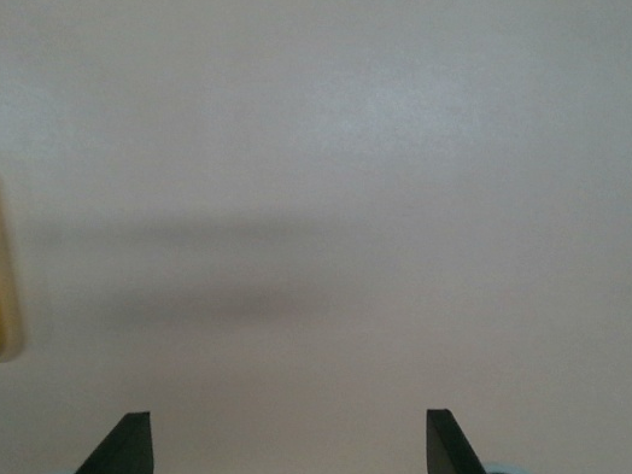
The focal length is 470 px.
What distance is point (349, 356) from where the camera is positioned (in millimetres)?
609

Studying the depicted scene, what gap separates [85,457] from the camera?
2.103ft

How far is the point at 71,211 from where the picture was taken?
58.4 cm

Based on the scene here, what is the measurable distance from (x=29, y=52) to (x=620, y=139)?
2.329 feet

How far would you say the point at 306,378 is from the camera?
0.616 m

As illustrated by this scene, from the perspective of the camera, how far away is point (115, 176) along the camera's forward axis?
0.576 m

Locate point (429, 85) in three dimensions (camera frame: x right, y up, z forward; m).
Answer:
(0.134, 0.179, 0.551)

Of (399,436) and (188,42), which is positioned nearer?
(188,42)

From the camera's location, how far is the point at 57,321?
60.8 cm

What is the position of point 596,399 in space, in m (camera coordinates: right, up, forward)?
(0.377, -0.219, 0.613)

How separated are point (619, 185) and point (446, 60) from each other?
26.1cm

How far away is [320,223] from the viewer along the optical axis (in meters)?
0.580

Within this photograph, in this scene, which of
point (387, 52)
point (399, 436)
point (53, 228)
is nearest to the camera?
point (387, 52)

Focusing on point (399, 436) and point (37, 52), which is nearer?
point (37, 52)

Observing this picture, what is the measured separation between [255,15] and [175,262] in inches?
12.26

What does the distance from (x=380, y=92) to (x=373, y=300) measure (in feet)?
0.840

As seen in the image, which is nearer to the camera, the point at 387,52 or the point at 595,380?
the point at 387,52

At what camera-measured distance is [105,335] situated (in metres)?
0.611

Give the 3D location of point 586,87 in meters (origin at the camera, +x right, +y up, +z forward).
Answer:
(0.319, 0.176, 0.547)

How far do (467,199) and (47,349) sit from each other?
57.8 centimetres

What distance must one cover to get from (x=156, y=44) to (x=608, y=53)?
20.73 inches

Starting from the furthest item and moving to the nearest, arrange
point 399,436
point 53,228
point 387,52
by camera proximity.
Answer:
1. point 399,436
2. point 53,228
3. point 387,52

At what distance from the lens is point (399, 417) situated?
623mm
